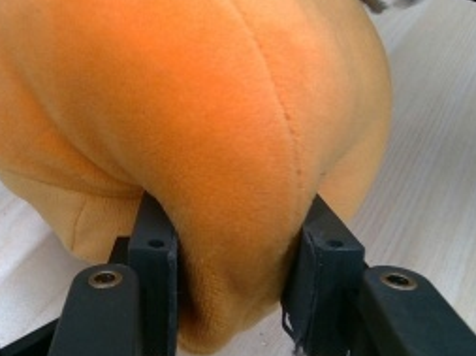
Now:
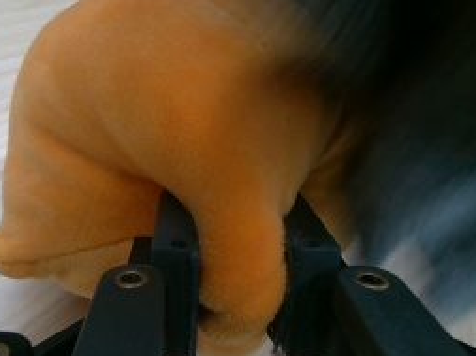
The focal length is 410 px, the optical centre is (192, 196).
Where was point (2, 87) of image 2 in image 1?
hidden
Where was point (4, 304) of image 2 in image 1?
[52, 279]
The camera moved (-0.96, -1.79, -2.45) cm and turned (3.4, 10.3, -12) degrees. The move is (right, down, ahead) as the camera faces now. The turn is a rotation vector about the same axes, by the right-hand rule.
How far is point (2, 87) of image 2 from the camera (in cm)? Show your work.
Same point in image 1: hidden, so can't triangulate
Estimated depth ≈ 23.8 cm
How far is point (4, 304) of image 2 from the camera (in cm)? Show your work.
Same point in image 1: (52, 279)
Lens distortion: small
Without the rotation = (52, 279) rotated by (-3.4, -10.3, 12) degrees = (-58, 271)
Disparity in x = -58 - 4 = -62 px
Pixels from centre = -58 - 192 = -250 px
Depth = (focal length · move right - pixels from centre · move ahead) / disparity = (410 · (-0.96) - (-250) · (-2.45)) / (-62) = (-393.6 - 612.5) / (-62) = -1006.1 / (-62) = 16.2 cm
